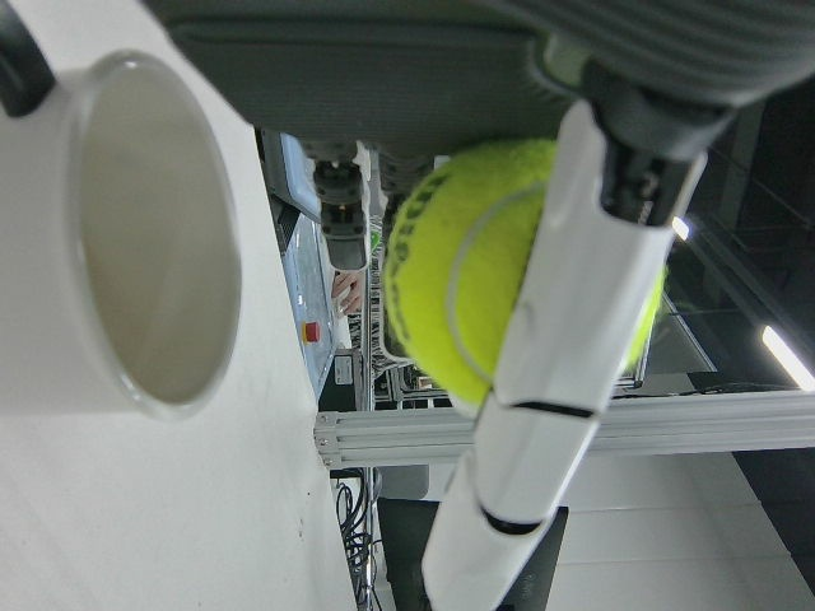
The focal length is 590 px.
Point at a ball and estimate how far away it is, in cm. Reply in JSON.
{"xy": [460, 245], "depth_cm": 10.0}
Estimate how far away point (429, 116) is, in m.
0.092
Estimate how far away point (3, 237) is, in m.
0.123
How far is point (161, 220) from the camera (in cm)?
19.7
